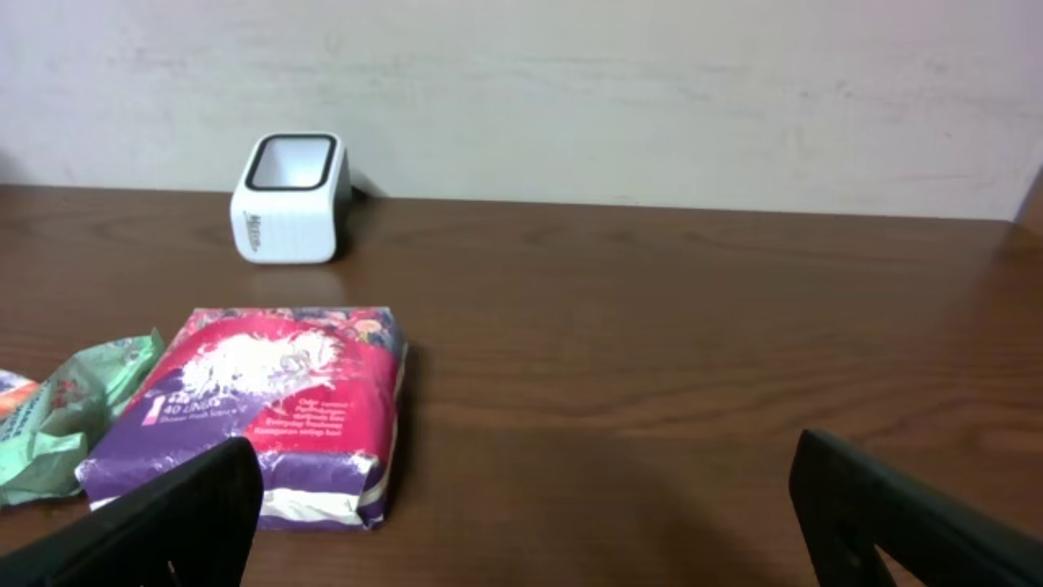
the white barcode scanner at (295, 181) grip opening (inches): 3
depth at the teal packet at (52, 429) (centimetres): 25
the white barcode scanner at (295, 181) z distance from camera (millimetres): 470
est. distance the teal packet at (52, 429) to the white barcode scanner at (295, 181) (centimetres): 27
